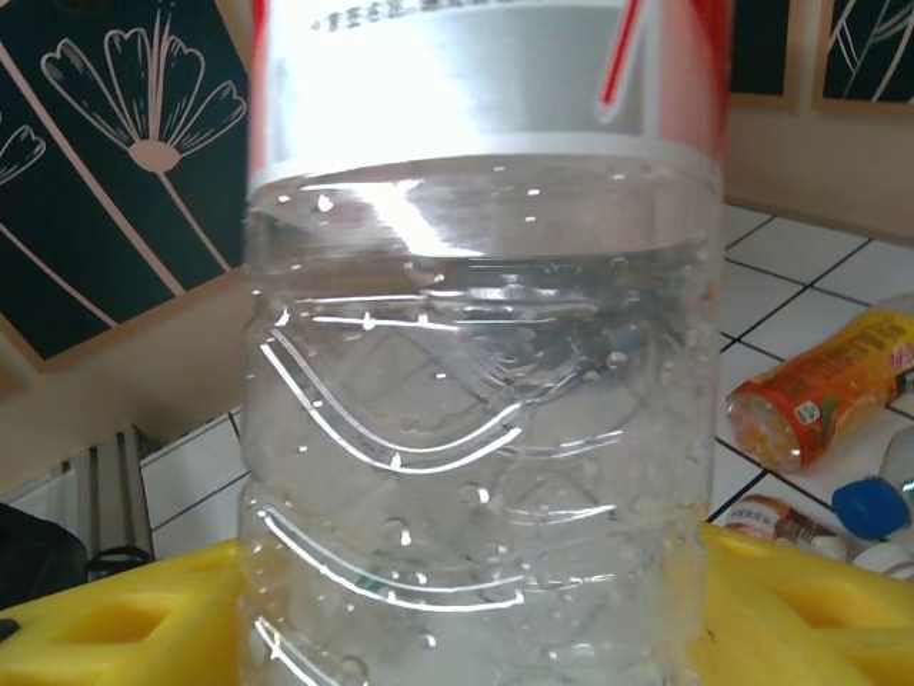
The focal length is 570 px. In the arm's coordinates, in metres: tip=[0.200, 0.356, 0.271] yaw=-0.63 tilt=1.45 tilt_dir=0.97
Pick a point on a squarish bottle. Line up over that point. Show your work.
Squarish bottle: at (483, 253)
Where the gripper would land: (469, 557)
Offset right in the image ~ 0.014 m
Offset up in the image ~ 0.008 m
Image right, in the arm's axes = (cos(yaw), sin(yaw)) = (cos(-0.63), sin(-0.63)) = (0.808, -0.589)
Image up, in the arm's axes = (-sin(yaw), cos(yaw)) = (0.589, 0.808)
Move = offset right * image right + offset up * image up = 0.014 * (0.808, -0.589) + 0.008 * (0.589, 0.808) = (0.016, -0.002) m
Target = tip + move = (0.200, 0.356) + (0.016, -0.002) = (0.216, 0.354) m
Length of the move = sqrt(0.016**2 + (-0.002)**2) = 0.016 m
Lined up already (within 0.02 m)? 0.016 < 0.02, so yes
